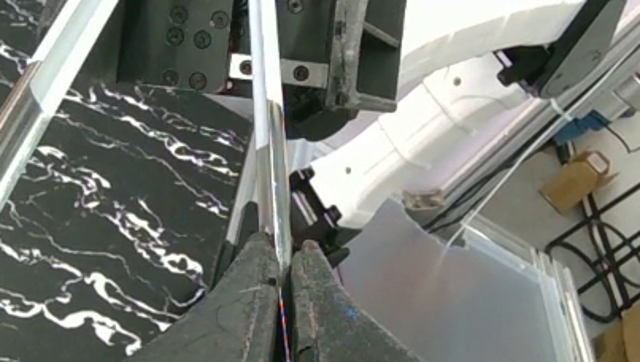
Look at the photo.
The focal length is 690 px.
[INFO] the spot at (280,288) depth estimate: 124 mm
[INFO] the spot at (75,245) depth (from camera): 618 mm
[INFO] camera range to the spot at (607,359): 2466 mm
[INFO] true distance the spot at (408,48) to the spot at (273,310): 338 mm
